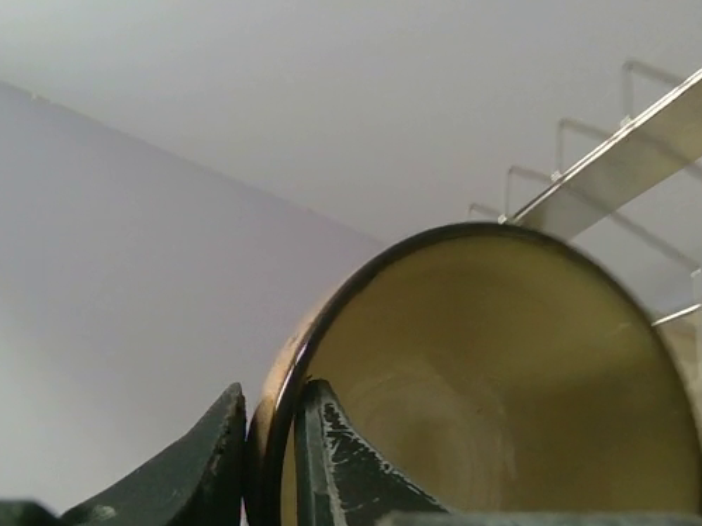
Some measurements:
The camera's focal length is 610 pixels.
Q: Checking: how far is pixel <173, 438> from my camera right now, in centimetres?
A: Depth: 51.4 cm.
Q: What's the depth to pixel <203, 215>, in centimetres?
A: Maybe 62.5 cm.
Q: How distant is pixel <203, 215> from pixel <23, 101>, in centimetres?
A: approx 22.0 cm
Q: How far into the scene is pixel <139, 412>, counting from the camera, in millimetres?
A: It's 512 mm away.
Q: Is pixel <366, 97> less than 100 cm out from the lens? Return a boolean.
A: true
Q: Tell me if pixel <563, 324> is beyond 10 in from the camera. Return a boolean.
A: false
